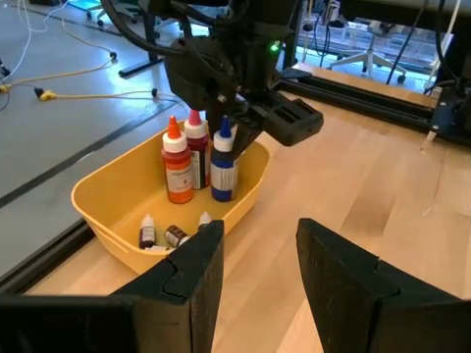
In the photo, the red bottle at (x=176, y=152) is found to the left of the gripper.
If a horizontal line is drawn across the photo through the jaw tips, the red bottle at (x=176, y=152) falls above it.
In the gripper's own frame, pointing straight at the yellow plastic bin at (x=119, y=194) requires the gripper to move down.
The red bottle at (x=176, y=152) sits 14.7 in from the camera.
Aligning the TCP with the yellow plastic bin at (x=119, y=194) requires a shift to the left.
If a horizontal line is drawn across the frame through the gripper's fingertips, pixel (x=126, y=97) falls above it.
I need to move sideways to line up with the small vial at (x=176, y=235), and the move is 3.0 in left.
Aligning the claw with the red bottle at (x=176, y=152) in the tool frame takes 3.1 in left and 1.7 in down.
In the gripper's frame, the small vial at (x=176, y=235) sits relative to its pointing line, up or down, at 5.1 in down.
